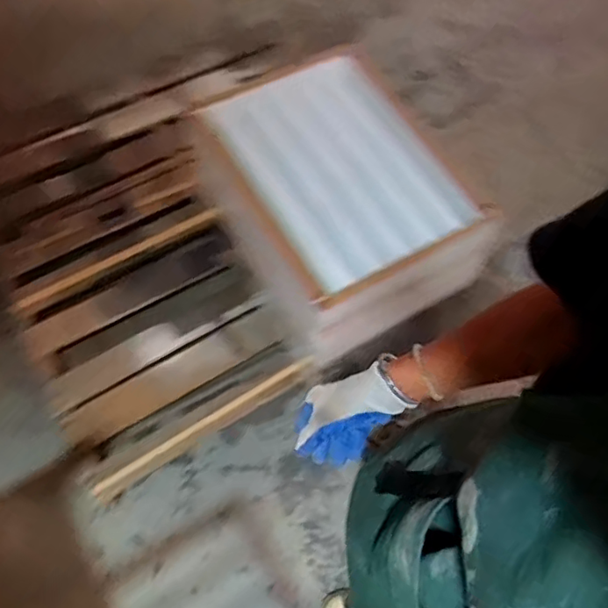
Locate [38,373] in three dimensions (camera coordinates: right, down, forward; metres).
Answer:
(-0.696, 0.182, 1.539)

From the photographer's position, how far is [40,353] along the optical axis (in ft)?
5.093

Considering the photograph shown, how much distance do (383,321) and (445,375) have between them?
3.221 ft

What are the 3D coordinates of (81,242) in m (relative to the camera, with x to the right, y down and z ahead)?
(-0.609, -0.168, 1.611)

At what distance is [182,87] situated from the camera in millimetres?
2015

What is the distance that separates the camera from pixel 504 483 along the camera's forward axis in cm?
32.0

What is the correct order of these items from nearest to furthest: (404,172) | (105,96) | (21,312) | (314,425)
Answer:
1. (314,425)
2. (404,172)
3. (21,312)
4. (105,96)

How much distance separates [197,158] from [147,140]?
0.153 metres

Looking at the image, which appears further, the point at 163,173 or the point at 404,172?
the point at 163,173

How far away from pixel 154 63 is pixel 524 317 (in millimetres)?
2027

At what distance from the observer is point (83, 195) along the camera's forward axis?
5.409 ft

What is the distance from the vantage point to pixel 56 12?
77.59 inches

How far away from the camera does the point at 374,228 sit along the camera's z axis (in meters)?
1.256

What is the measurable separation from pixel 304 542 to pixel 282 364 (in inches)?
17.33

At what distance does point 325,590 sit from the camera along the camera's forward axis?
134.7 centimetres

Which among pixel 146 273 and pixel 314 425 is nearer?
pixel 314 425

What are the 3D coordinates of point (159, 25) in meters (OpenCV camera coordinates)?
(-0.514, -0.990, 2.101)

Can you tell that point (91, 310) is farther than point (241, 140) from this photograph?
Yes

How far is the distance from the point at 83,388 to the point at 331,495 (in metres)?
0.689

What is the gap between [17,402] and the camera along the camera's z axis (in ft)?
5.528

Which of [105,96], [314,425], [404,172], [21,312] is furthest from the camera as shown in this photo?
[105,96]

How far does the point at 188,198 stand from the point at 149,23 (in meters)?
0.822

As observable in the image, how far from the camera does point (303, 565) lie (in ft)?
4.500
